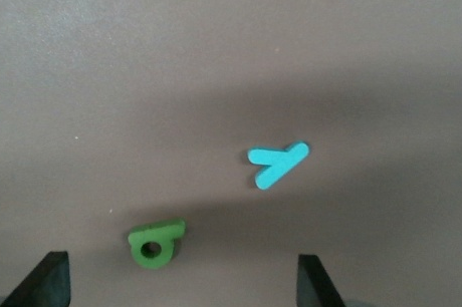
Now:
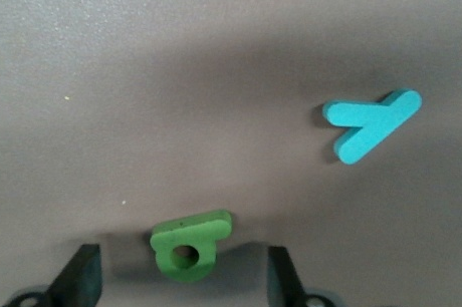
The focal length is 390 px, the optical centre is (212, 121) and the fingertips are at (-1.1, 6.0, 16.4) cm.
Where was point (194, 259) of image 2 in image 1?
[158, 251]
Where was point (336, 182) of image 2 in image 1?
[256, 201]
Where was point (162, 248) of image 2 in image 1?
[136, 243]
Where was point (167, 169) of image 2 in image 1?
[142, 188]
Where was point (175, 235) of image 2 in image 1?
[145, 234]
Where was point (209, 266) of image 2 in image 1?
[168, 256]
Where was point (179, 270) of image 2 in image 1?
[147, 259]
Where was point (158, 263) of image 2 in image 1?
[132, 254]
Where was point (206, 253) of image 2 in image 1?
[166, 247]
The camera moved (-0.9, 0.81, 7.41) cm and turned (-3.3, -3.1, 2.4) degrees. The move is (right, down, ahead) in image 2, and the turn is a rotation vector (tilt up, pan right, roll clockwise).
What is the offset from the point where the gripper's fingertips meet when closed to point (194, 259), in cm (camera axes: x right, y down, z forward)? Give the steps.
Match in image 1: (158, 251)
Lens distortion: small
Corrected for the turn = (158, 251) rotated by (3.3, 3.1, -2.4) degrees = (185, 227)
Parallax in y = 227 - 259 = -32 px
Pixels from centre = 227 - 121 = 106 px
Depth = (focal length * move down - pixels from centre * move ahead) / parallax = (390 * 0.81 - 106 * 7.41) / (-32) = (315.9 - 785.46) / (-32) = -469.56 / (-32) = 14.7 cm
Right of the camera = (x - centre x) * depth / focal length = (194 - 212) * 14.7 / 390 = -0.7 cm
Down from the camera = (y - centre y) * depth / focal length = (259 - 121) * 14.7 / 390 = 5.2 cm
Offset = (right, down, depth) - fingertips = (-0.7, 5.2, 14.7) - (-1.1, 6.0, 16.4) = (0.4, -0.8, -1.7) cm
Is that point where the fingertips would close? yes
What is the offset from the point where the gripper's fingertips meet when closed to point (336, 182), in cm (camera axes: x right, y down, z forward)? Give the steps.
Match in image 1: (256, 201)
Lens distortion: small
Corrected for the turn = (256, 201) rotated by (3.3, 3.1, -2.4) degrees = (280, 176)
Parallax in x = 280 - 336 = -56 px
Pixels from centre = 280 - 212 = 68 px
Depth = (focal length * move right - pixels from centre * move ahead) / parallax = (390 * (-0.9) - 68 * 7.41) / (-56) = (-351 - 503.88) / (-56) = -854.88 / (-56) = 15.3 cm
Right of the camera = (x - centre x) * depth / focal length = (336 - 212) * 15.3 / 390 = 4.9 cm
Down from the camera = (y - centre y) * depth / focal length = (182 - 121) * 15.3 / 390 = 2.4 cm
Offset = (right, down, depth) - fingertips = (4.9, 2.4, 15.3) - (-1.1, 6.0, 16.4) = (6.0, -3.6, -1.1) cm
Is that point where the fingertips would close? no
